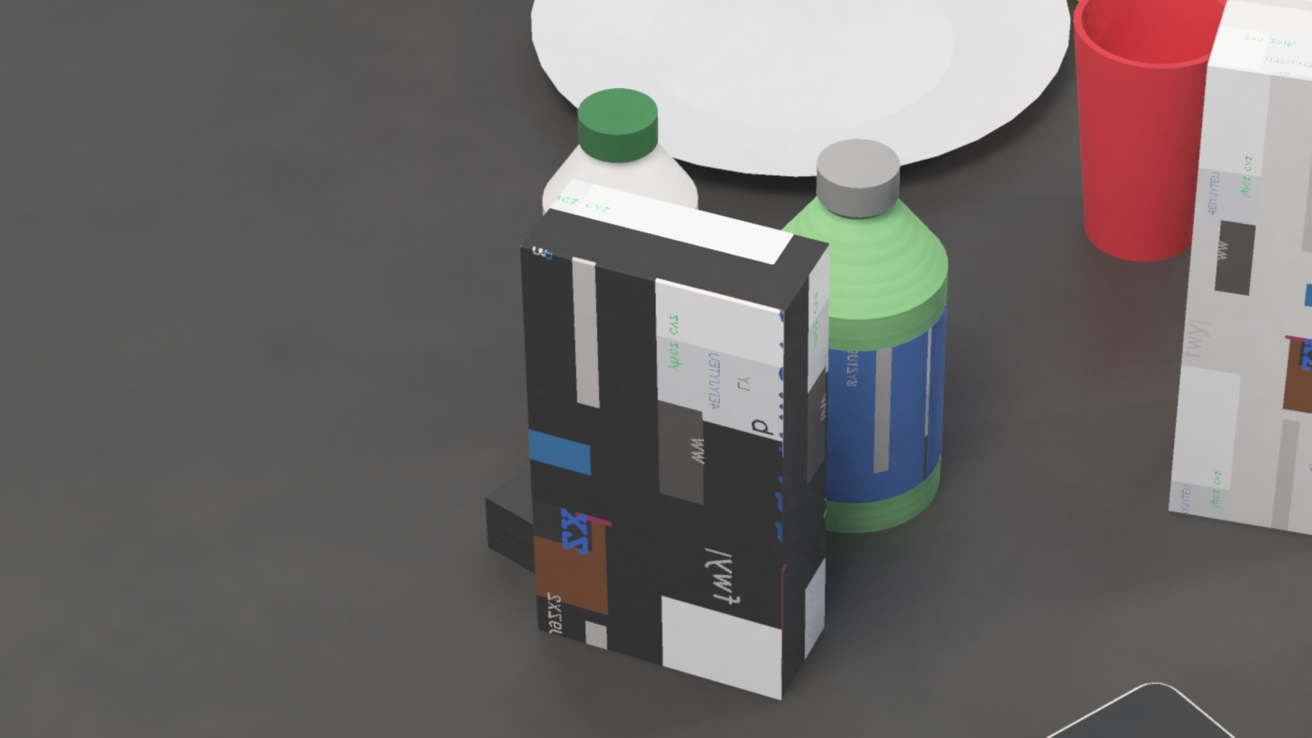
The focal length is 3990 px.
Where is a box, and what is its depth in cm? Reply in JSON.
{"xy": [678, 434], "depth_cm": 137.4}
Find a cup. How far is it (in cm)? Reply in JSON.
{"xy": [1141, 120], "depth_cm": 157.7}
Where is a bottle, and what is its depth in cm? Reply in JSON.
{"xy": [878, 339], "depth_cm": 144.5}
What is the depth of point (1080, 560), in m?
1.489
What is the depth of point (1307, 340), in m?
1.441
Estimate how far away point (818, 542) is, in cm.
142.8
